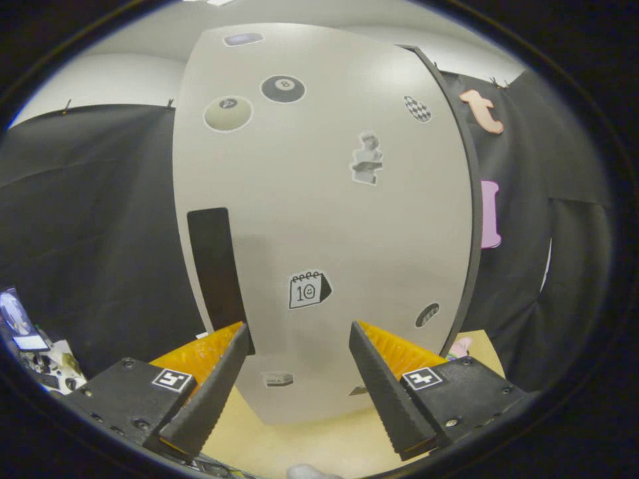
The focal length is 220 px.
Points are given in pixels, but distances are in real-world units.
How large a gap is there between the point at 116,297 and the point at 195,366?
1025 millimetres

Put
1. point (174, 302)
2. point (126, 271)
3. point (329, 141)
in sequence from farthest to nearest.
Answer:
point (174, 302) > point (126, 271) > point (329, 141)

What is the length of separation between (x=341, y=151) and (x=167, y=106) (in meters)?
1.40

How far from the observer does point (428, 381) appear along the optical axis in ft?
0.21

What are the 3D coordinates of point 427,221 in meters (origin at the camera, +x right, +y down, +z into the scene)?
(0.116, -0.023, 0.214)

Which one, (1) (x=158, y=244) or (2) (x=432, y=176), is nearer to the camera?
(2) (x=432, y=176)

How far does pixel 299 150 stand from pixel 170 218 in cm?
106.9

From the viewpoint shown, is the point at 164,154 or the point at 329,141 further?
the point at 164,154

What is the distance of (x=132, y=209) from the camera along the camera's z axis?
73.9 cm

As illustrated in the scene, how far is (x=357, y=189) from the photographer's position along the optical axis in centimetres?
18.3

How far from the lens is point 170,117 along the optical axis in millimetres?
875

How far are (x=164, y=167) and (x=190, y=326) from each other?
3.315ft

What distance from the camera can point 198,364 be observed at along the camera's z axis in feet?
0.27

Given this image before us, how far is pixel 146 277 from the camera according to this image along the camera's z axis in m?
0.78

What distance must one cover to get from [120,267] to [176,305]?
375mm

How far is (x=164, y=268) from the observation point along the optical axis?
34.35 inches

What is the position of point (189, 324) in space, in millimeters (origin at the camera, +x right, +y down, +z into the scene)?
(-697, 531, 949)

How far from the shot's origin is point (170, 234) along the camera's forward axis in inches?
36.25

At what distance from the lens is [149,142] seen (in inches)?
30.77

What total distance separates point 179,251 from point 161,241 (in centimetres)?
12.0

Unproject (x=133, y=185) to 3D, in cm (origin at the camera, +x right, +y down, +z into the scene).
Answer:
(-88.2, -32.1, 73.8)

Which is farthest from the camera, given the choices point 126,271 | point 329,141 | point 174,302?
point 174,302

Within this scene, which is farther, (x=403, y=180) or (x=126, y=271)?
(x=126, y=271)
